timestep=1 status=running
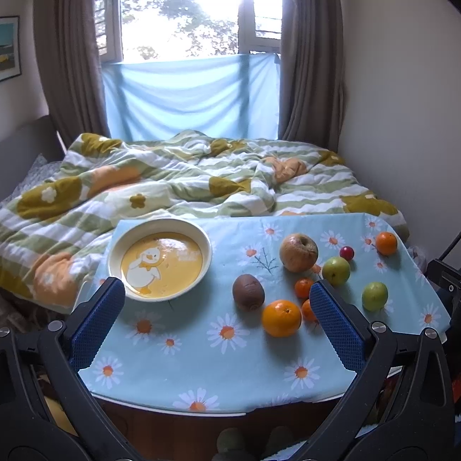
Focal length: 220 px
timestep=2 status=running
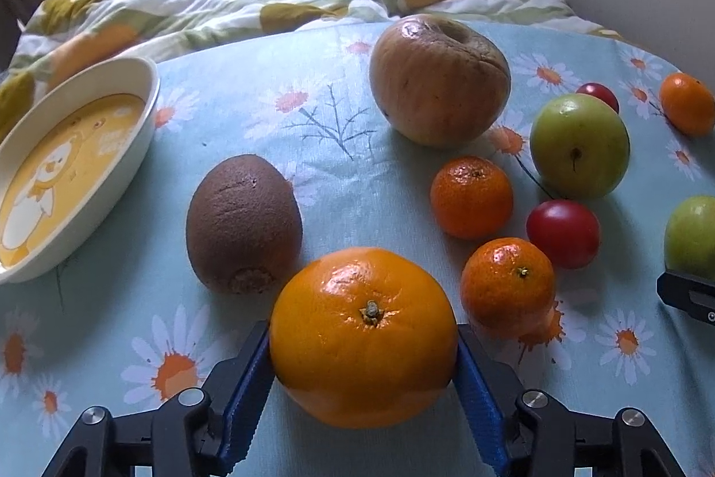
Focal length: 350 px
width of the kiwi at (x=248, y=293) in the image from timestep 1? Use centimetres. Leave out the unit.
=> 4.9
